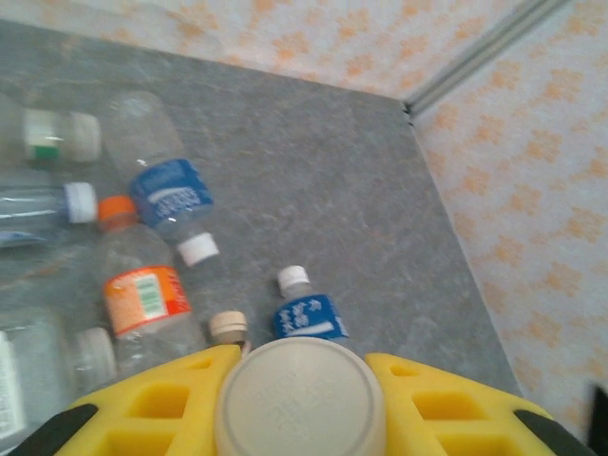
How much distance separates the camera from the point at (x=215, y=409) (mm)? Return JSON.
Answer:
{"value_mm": 65}
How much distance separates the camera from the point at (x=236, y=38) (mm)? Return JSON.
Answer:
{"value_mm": 482}
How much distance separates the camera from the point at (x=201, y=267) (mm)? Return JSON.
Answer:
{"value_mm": 368}
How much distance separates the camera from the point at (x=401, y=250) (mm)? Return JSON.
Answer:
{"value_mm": 552}
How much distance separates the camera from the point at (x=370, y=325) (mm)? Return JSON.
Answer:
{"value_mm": 464}
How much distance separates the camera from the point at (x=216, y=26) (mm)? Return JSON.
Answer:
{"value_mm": 455}
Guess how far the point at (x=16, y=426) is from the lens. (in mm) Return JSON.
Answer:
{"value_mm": 213}
